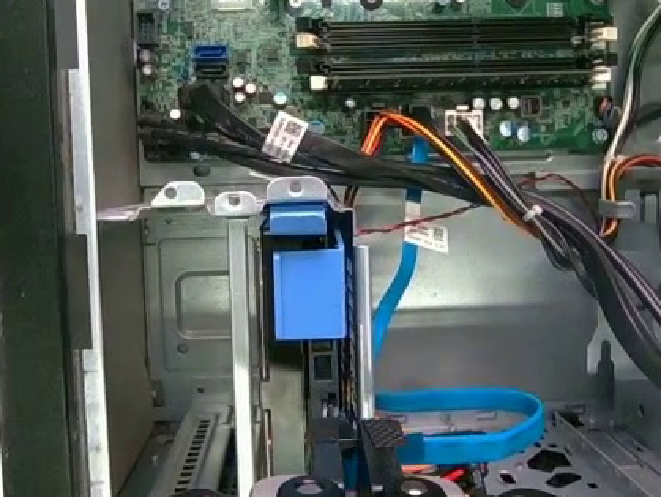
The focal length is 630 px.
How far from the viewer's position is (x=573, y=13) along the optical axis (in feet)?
1.06

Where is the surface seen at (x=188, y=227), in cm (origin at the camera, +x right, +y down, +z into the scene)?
(-7.6, -1.1, 33.3)

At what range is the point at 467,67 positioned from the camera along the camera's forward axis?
313 mm

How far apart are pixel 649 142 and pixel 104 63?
0.28 meters

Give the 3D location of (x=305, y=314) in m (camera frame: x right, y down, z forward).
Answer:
(-0.008, 0.019, 0.187)

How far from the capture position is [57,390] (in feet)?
0.55

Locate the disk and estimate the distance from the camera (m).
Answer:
(306,292), 0.186 m

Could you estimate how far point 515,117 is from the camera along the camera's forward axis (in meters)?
0.33

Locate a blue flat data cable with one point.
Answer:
[474, 447]

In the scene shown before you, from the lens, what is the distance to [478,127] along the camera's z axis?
30.3 cm

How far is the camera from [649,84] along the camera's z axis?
33.7 cm

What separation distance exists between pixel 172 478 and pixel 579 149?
257 mm

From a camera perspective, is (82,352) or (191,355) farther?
(191,355)

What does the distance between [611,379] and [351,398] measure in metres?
0.22

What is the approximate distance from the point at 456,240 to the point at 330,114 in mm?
101

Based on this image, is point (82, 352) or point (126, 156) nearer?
point (82, 352)

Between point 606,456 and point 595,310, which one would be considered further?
point 595,310

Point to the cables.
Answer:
[287,134]

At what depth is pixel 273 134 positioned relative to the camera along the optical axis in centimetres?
25.1

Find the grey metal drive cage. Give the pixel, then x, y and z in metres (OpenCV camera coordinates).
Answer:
(242, 357), at (-0.027, 0.032, 0.189)

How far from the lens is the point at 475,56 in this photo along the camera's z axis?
1.041 feet
